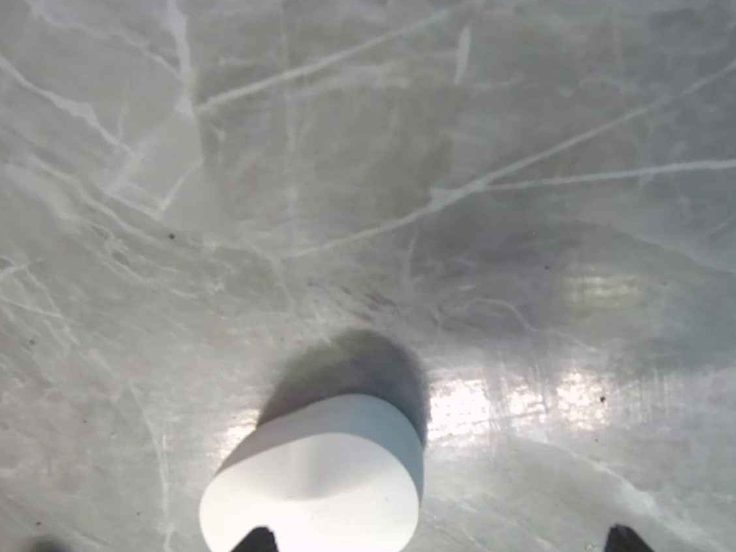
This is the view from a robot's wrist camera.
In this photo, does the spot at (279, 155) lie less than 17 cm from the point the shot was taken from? Yep.
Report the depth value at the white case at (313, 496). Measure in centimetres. Around 11.0 cm.
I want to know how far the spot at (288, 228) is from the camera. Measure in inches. Around 4.8 in.
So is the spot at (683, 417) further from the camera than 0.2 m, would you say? Nope.
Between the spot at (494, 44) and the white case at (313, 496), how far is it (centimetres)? Around 11.0 cm.
